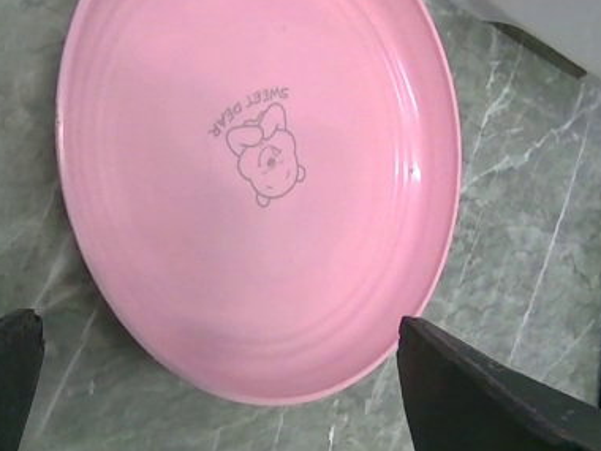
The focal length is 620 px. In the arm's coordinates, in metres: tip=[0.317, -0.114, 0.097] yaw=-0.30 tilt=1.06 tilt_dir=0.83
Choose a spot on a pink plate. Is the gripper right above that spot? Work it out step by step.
Pink plate: at (261, 122)
Spot straight below the gripper: (78, 307)
Gap right in the image ≈ 0.078 m
Gap up in the image ≈ 0.076 m
Image right, in the arm's axes = (cos(yaw), sin(yaw)) = (cos(-0.30), sin(-0.30)) = (0.955, -0.296)
Image up, in the arm's axes = (-sin(yaw), cos(yaw)) = (0.296, 0.955)
Move = gap right × image right + gap up × image up = 0.078 × (0.955, -0.296) + 0.076 × (0.296, 0.955) = (0.097, 0.049) m
New position = tip + move = (0.317, -0.114) + (0.097, 0.049) = (0.414, -0.065) m
Length of the move = √(0.097² + 0.049²) = 0.109 m
Lined up (within 0.02 m)? 0.109 ≥ 0.02, so no
